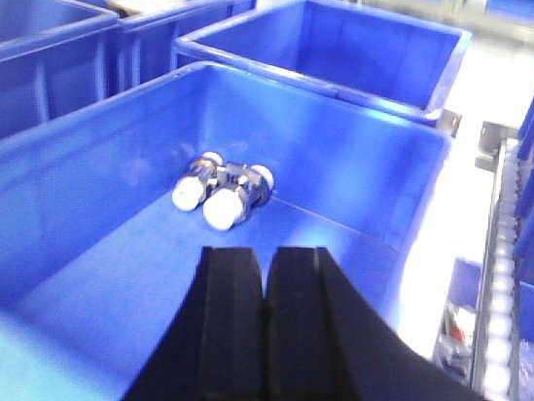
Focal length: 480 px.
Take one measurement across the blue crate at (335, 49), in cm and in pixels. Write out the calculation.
Actual span ~ 35.2 cm
Edge pixels: (222, 23), (453, 78)
Span in pixels = sqrt((453 - 222)**2 + (78 - 23)**2) = 237 px
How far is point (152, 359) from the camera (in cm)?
7.7
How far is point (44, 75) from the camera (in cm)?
59.5
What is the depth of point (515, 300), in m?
0.56
